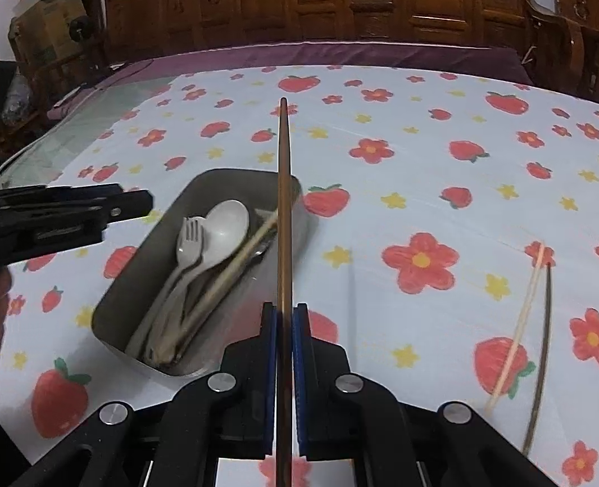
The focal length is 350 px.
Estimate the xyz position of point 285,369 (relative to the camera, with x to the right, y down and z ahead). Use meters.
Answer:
(-0.004, 0.041, 0.108)

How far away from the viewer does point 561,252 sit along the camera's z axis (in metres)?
0.269

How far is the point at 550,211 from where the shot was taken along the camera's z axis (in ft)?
1.000

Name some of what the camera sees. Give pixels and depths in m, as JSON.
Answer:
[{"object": "tablecloth", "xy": [455, 188], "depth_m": 0.351}]

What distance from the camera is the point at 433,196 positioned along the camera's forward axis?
349 mm

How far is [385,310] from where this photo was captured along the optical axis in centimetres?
27.0

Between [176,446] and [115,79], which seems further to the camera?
[115,79]

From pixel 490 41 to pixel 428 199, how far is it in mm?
1023

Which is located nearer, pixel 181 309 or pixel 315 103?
pixel 181 309

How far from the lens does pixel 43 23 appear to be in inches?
47.77

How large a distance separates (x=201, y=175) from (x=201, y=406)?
1.001 ft

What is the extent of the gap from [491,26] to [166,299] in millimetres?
1275

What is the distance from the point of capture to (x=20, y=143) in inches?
52.46

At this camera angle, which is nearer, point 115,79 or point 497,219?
point 497,219

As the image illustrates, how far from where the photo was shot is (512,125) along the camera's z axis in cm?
42.2

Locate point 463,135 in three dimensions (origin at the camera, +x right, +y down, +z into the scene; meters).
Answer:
(0.225, -0.143, 0.417)

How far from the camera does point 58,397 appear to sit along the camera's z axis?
244mm

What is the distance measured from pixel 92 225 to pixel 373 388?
0.511ft
